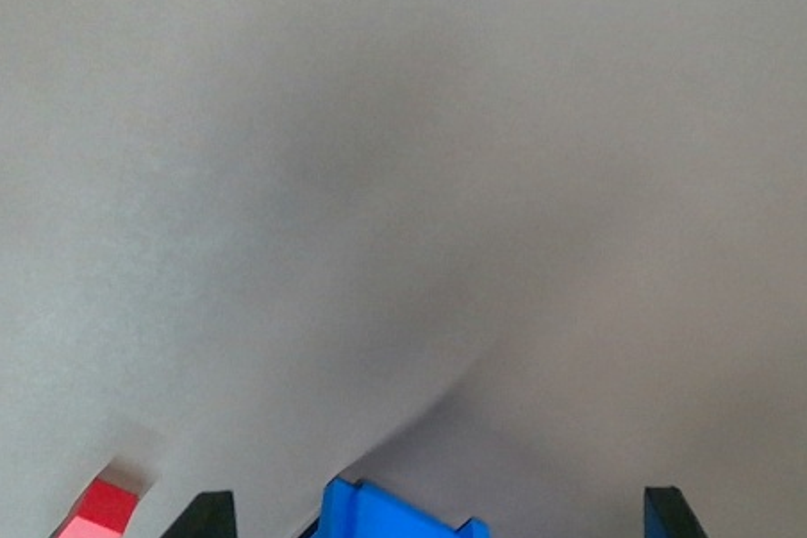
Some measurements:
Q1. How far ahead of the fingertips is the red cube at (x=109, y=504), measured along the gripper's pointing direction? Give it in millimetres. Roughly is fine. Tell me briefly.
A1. I'd say 314 millimetres.

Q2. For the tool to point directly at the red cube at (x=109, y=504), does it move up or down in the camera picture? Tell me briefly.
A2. It's down.

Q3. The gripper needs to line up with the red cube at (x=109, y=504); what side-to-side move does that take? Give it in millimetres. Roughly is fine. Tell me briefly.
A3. It comes to 257 millimetres left.

